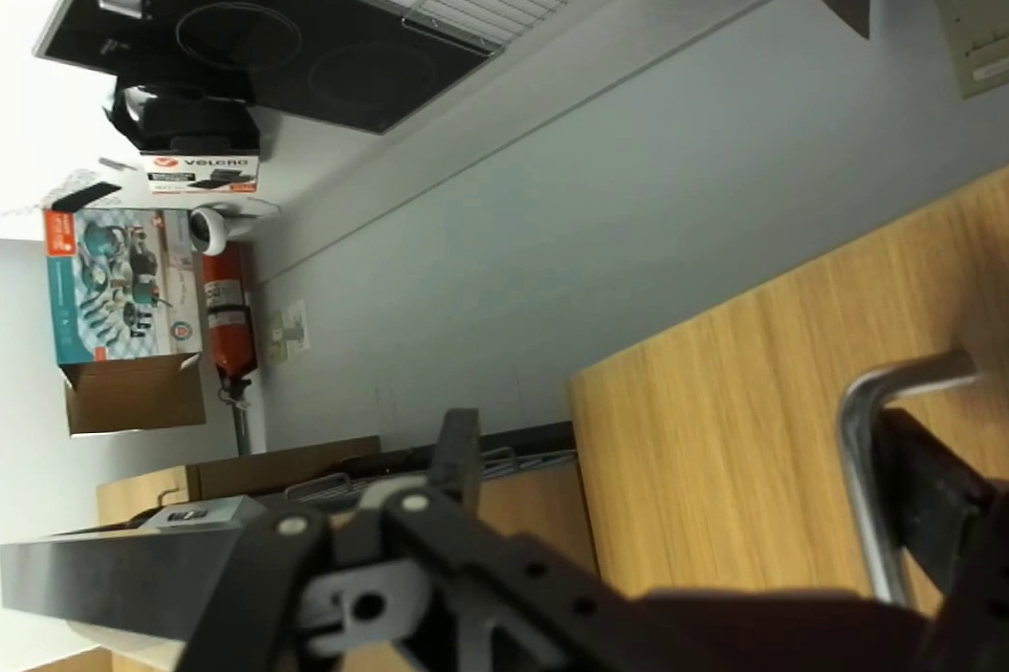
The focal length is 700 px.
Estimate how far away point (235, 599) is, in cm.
9.3
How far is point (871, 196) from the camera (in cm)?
76.7
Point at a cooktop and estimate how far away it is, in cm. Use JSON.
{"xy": [335, 63], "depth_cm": 96.2}
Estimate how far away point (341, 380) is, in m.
1.45
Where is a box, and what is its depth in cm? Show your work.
Position in the image: (122, 273)
Edges: (117, 209), (134, 429)
Apparent size = sqrt((134 - 117)**2 + (429 - 209)**2) = 221 px
True size ~ 42.6 cm
Distance = focal length * true size / apparent size = 700 * 42.6 / 221 = 134.9 cm
